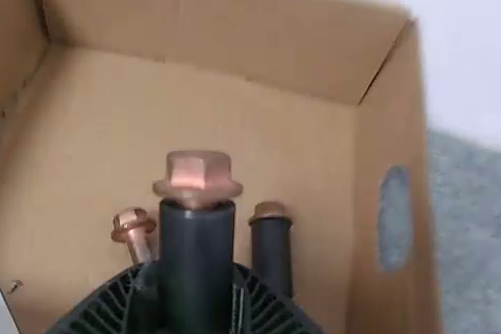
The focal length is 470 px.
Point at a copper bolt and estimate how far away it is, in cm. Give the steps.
Position in the image: (133, 223)
Edges: (131, 258), (134, 207)
Size in pixels = √((134 - 131)² + (258 - 207)²) = 51 px
Real size ≈ 2.3 cm
Distance from the camera = focal length × real size / size in pixels = 470 × 2.3 / 51 = 21.2 cm
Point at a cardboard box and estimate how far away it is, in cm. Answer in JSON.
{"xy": [94, 60], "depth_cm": 26.7}
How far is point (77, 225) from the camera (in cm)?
22.0
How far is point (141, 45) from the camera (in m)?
0.261
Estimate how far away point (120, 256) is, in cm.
21.6
